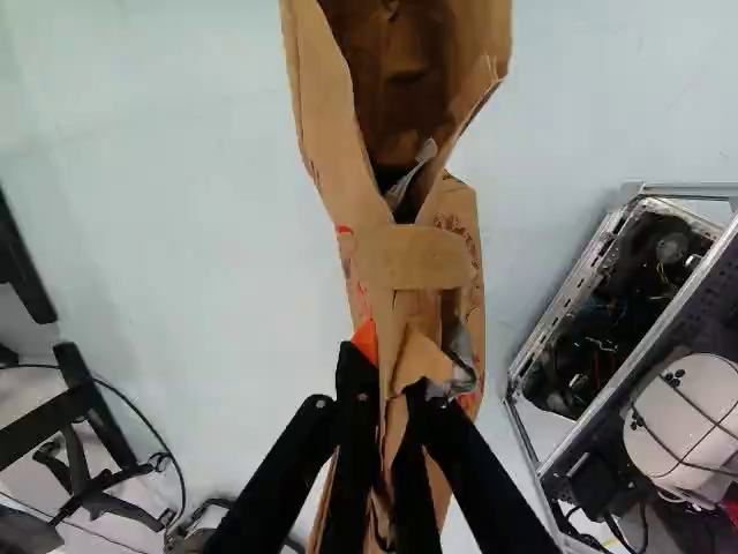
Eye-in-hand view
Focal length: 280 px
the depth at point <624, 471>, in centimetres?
38 cm.
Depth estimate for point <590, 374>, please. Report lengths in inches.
23 in.
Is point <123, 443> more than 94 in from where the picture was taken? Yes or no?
No.
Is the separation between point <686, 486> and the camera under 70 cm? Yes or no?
Yes.
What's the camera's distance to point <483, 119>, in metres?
0.58 m.
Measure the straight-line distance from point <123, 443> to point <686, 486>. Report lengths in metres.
1.66 m.
